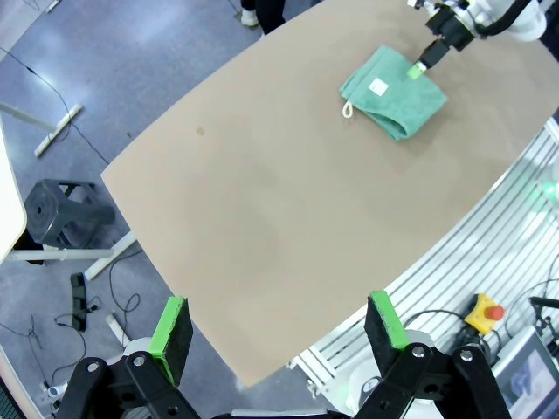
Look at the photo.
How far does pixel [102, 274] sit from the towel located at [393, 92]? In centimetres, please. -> ~171.8 cm.
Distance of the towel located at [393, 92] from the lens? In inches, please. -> ~23.8 in.
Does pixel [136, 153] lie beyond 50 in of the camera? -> Nope.
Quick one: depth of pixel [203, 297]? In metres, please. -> ~0.622 m.
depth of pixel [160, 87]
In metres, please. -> ~1.671 m.
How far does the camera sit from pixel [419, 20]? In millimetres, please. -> ~634 mm.
